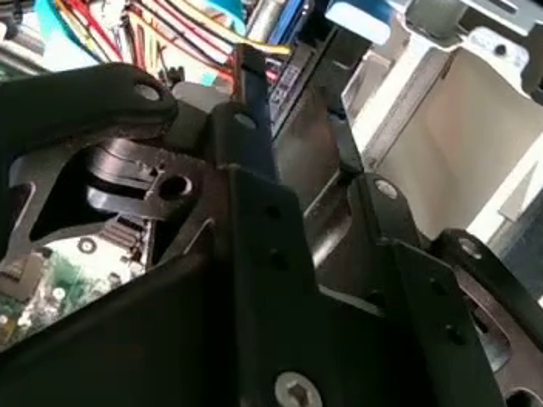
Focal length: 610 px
1. Depth-wise, the spot at pixel (315, 176) or the spot at pixel (512, 76): which comes first?
the spot at pixel (315, 176)
2. Find the distance between the spot at pixel (512, 76) and the spot at pixel (118, 322).
13.2 cm
3. Find the depth of the spot at pixel (408, 165).
30.4 cm
4. For this image, determine the depth of the spot at pixel (118, 322).
7.2 cm
5. Find the distance between the spot at pixel (509, 247) and the camera.
16.8 cm
6. Camera distance of the spot at pixel (202, 367)?
7.3 cm
